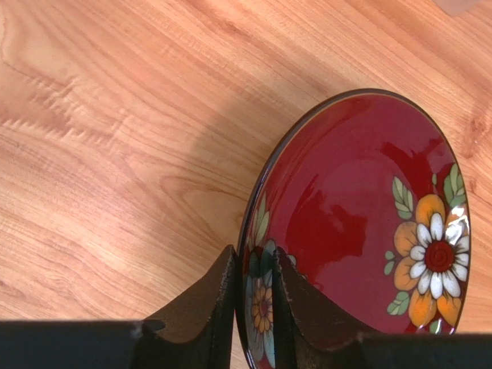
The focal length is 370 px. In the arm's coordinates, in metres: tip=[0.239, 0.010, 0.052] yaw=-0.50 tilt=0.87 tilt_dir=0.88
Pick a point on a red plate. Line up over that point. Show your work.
Red plate: at (358, 205)
Spot straight below the gripper: (254, 255)
Offset right in the image ≈ 0.057 m
Offset up in the image ≈ 0.020 m
Image right, in the arm's axes = (cos(yaw), sin(yaw)) = (cos(-0.50), sin(-0.50)) = (0.878, -0.479)
Image up, in the arm's axes = (-sin(yaw), cos(yaw)) = (0.479, 0.878)
Move = offset right · image right + offset up · image up = 0.057 · (0.878, -0.479) + 0.020 · (0.479, 0.878) = (0.060, -0.010) m
Goal = tip + move = (0.239, 0.010) + (0.060, -0.010) = (0.299, 0.000) m
Distance to move = √(0.060² + (-0.010)²) = 0.061 m
Lined up already (within 0.02 m)? 0.061 ≥ 0.02, so no
